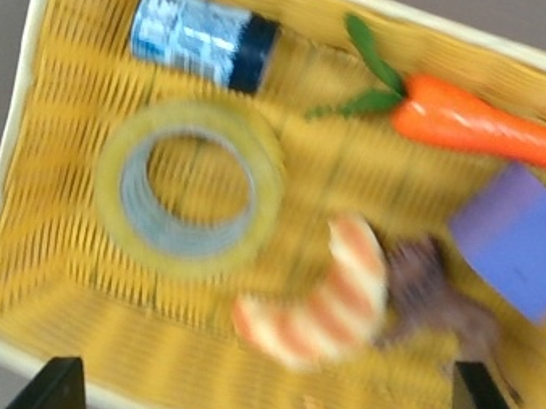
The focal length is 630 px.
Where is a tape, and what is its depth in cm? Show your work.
Location: (180, 249)
Opposite edges: (96, 189), (281, 189)
Span in the image = 281 − 96 = 185 px
Actual span ≈ 11.2 cm
Depth = focal length × actual span ÷ span in the image = 630 × 11.2 ÷ 185 = 38.1 cm
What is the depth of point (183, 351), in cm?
43.2
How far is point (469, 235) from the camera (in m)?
0.380
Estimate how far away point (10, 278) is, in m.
0.407
